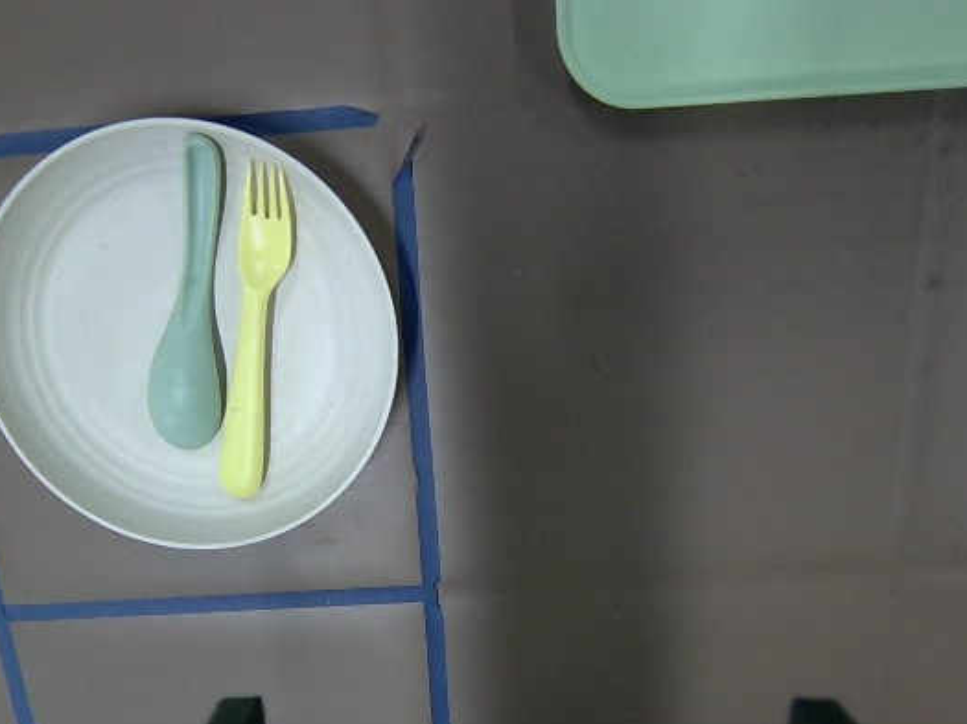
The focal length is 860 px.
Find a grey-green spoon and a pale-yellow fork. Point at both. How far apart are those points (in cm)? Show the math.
Grey-green spoon: at (188, 314), depth ≈ 41.2 cm
Pale-yellow fork: at (255, 350), depth ≈ 41.5 cm
Difference across the image ≈ 3.6 cm
Depth difference = 41.5 − 41.2 = 0.3 cm
Straight-line distance = √(difference across the image² + depth difference²) = √(3.6² + 0.3²) = 3.6 cm
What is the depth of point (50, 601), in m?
0.474
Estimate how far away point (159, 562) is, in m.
0.465
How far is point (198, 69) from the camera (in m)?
0.384
